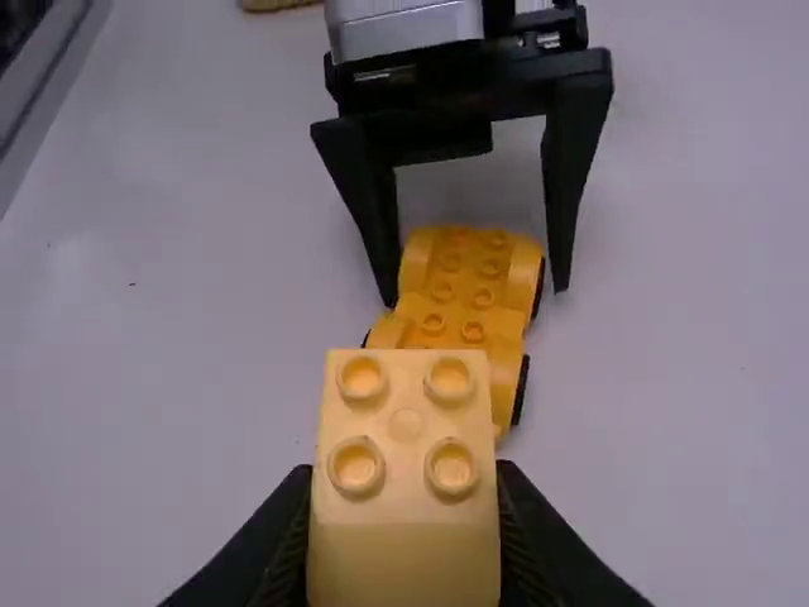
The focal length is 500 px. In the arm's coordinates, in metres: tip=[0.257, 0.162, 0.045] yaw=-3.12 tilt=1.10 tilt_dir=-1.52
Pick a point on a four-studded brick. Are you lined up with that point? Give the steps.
Four-studded brick: pixel (407, 431)
Where the gripper would land if it went straight down: (409, 491)
Offset right in the picture ≈ 0.000 m
Offset up in the picture ≈ 0.009 m
Picture right, in the arm's axes = (cos(yaw), sin(yaw)) = (cos(-3.12), sin(-3.12)) = (-1.000, -0.022)
Picture up, in the arm's axes = (-sin(yaw), cos(yaw)) = (0.022, -1.000)
Move = offset right × picture right + offset up × picture up = 0.000 × (-1.000, -0.022) + 0.009 × (0.022, -1.000) = (0.000, -0.009) m
New position = tip + move = (0.257, 0.162) + (0.000, -0.009) = (0.257, 0.153) m
Distance to move = √(0.000² + (-0.009)²) = 0.009 m
Lined up (within 0.02 m)? 0.009 < 0.02, so yes
